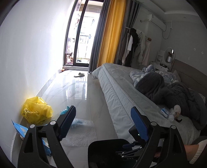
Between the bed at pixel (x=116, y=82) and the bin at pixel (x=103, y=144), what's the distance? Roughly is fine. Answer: 48 cm
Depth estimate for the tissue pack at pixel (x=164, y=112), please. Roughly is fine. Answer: 31 cm
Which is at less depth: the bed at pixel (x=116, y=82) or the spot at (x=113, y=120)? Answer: The spot at (x=113, y=120)
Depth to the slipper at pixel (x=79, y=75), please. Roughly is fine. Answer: 171 cm
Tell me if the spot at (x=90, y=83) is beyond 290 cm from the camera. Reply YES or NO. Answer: NO
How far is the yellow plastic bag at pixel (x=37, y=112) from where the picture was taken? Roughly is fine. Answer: 50 cm
